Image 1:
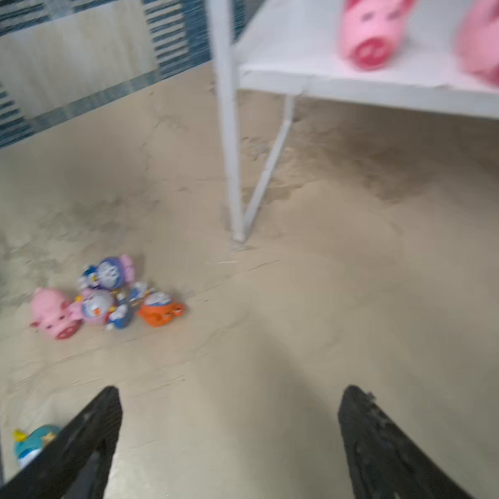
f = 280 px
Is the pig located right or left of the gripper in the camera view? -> Right
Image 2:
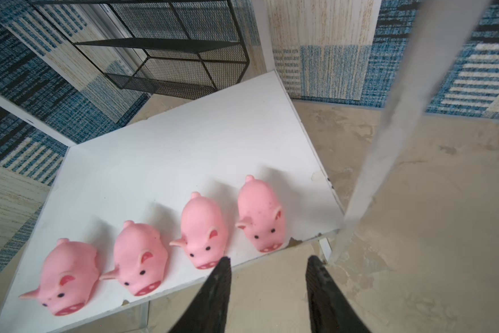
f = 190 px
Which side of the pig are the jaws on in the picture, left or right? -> Right
